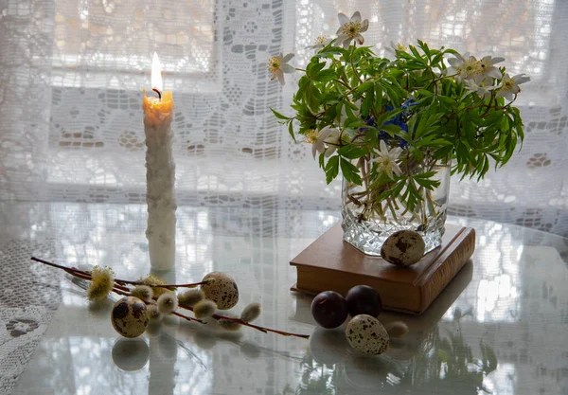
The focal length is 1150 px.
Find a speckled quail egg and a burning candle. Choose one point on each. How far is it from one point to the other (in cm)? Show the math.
Speckled quail egg: at (367, 334), depth ≈ 78.1 cm
Burning candle: at (159, 172), depth ≈ 89.9 cm
Difference in the image plane ≈ 19.1 cm
Depth difference = 89.9 − 78.1 = 11.8 cm
Straight-line distance = √(difference in the image plane² + depth difference²) = √(19.1² + 11.8²) = 22.5 cm
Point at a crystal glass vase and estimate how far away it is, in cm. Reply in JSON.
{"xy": [395, 210], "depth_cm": 87.8}
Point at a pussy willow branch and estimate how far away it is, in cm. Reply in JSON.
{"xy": [126, 293], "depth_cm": 86.6}
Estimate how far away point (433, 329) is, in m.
0.834
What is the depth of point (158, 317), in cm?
82.7
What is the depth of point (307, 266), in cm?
87.6
